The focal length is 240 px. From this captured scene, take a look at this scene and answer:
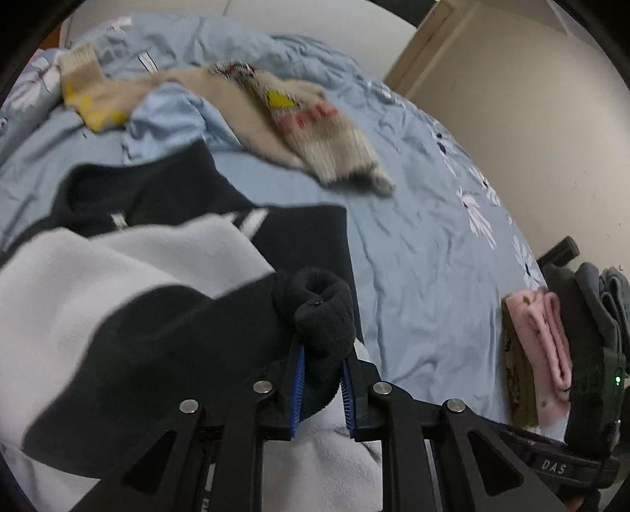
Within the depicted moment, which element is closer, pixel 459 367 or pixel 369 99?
pixel 459 367

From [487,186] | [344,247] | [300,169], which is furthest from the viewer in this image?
[487,186]

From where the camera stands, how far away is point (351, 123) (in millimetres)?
253

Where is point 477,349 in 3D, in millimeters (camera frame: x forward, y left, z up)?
(229, -186, -87)

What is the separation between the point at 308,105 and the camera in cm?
25.3

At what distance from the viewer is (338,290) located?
0.109 meters

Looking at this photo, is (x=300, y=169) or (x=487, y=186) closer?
(x=300, y=169)

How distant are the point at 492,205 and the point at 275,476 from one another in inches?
27.11

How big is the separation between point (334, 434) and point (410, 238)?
20.4cm

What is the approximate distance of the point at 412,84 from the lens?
215.8 cm

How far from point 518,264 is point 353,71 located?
2.372 feet

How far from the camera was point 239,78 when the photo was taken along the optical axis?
0.235 meters

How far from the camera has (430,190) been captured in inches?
12.98

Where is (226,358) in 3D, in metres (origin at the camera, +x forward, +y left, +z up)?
(0.101, 0.042, -0.038)

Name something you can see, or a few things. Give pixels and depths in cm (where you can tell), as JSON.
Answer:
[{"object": "beige knitted sweater", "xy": [284, 118], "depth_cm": 26.3}, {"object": "black-and-white sweater", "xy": [118, 299]}, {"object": "blue floral bedsheet", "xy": [425, 244], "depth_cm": 25.0}, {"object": "light blue garment", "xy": [169, 114], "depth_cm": 19.3}]

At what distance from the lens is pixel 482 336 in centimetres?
24.2

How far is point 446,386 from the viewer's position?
0.191 meters

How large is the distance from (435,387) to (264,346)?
0.167m
